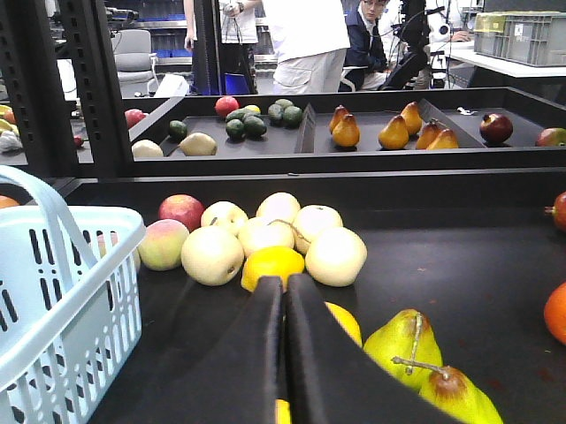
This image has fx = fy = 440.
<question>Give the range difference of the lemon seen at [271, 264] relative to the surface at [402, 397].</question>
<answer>I'd say 0.505m.</answer>
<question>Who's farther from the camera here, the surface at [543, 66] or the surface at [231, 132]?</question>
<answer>I think the surface at [543, 66].</answer>
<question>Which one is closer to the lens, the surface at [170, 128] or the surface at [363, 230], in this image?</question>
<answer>The surface at [363, 230] is the nearer one.</answer>
